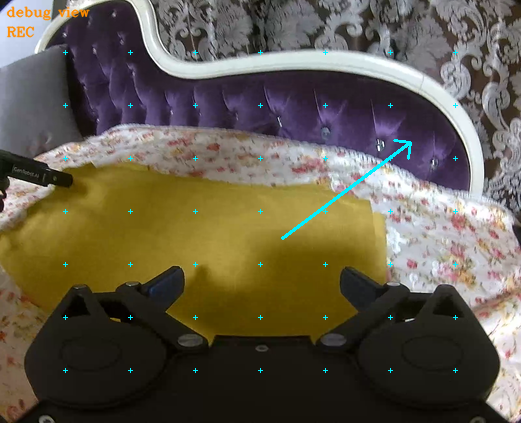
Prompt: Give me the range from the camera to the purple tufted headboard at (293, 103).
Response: Approx. 393mm.

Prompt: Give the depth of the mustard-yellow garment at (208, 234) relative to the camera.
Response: Approx. 216mm.

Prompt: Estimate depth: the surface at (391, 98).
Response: Approx. 322mm.

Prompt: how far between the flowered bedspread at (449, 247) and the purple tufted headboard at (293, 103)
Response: Approx. 332mm.

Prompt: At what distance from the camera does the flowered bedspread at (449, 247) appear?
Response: Approx. 221mm.

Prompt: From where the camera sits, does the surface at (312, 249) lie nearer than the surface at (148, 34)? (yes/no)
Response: Yes.

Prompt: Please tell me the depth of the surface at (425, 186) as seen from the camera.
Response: Approx. 311mm.

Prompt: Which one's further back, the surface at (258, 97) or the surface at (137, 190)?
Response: The surface at (258, 97).

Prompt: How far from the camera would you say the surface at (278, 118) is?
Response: Approx. 415mm.

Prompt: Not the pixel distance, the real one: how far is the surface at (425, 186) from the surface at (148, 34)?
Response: Approx. 754mm.

